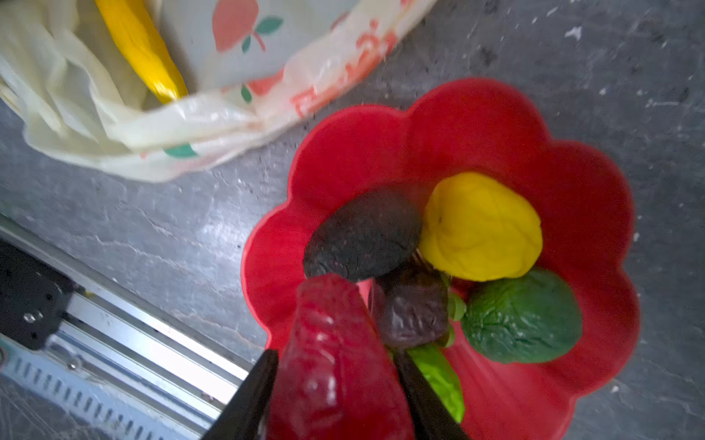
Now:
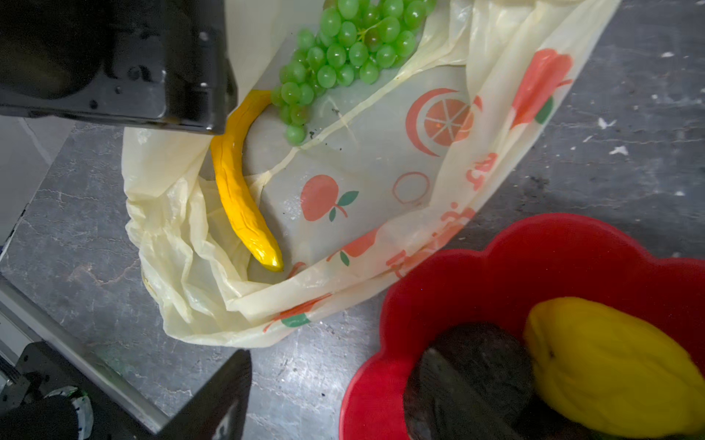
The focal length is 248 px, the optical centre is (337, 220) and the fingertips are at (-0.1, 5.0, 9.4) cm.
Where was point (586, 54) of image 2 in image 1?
out of view
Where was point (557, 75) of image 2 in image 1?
out of view
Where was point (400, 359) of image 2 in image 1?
[308, 216]
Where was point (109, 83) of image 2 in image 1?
out of view
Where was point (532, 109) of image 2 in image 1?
out of view
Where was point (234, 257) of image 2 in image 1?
[122, 83]
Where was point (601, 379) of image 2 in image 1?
[469, 235]
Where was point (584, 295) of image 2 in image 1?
[486, 173]
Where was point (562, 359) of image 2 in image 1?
[445, 222]
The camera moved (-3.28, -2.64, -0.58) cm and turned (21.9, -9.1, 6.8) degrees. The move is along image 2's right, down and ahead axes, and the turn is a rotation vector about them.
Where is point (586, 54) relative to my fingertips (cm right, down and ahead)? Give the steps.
Match in image 1: out of view, so can't triangulate
Depth by eye ≈ 13.0 cm
Right of the camera ≈ 13.1 cm
Down from the camera ≈ -8.2 cm
From the fingertips = (right, down, depth) − fingertips = (13.1, -8.2, 13.0) − (-0.1, 5.0, 9.4) = (13.2, -13.2, 3.6) cm
Is that point where the fingertips would close? no
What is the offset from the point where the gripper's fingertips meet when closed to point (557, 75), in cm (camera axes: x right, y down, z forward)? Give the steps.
Match in image 1: out of view, so can't triangulate
Depth by eye ≈ 13.1 cm
Right of the camera ≈ 11.7 cm
Down from the camera ≈ -7.2 cm
From the fingertips = (right, down, depth) − fingertips = (11.7, -7.2, 13.1) − (-0.1, 5.0, 9.4) = (11.8, -12.2, 3.7) cm
Is that point where the fingertips would close? no
